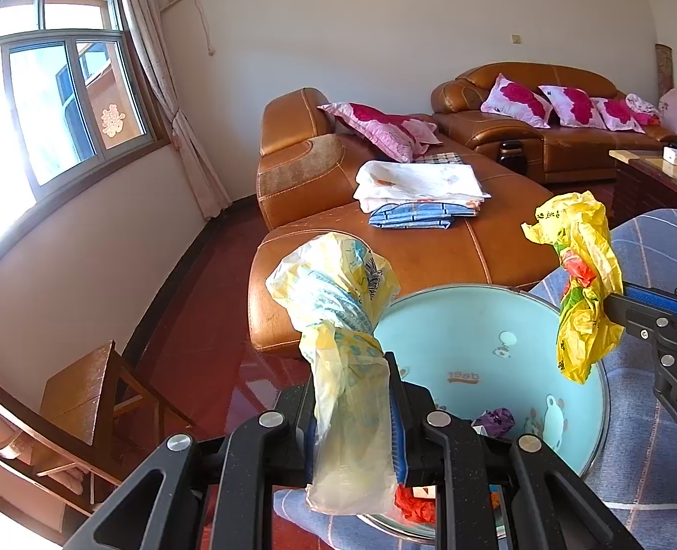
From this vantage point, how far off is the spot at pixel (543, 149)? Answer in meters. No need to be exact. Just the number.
1.40
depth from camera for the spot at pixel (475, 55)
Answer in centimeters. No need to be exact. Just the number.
187
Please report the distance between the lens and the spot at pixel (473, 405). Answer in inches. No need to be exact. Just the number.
13
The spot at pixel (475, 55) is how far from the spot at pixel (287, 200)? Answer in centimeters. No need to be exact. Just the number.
221
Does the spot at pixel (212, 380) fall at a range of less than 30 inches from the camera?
No
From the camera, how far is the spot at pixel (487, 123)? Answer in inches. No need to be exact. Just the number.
57
